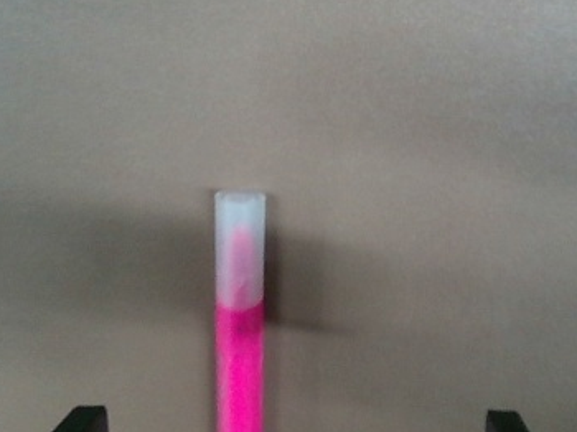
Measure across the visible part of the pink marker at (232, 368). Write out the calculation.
Actual span: about 1.6 cm
Endpoints: (215, 368), (262, 368)
Span in the image = 262 - 215 = 47 px
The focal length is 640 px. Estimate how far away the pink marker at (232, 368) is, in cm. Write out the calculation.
Depth = focal length * actual span / span in the image = 640 * 1.6 / 47 = 21.8 cm
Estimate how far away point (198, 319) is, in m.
0.21
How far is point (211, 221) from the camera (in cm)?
20.4
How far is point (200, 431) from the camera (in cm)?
23.0
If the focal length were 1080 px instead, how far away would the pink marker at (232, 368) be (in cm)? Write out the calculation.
Depth = focal length * actual span / span in the image = 1080 * 1.6 / 47 = 36.8 cm
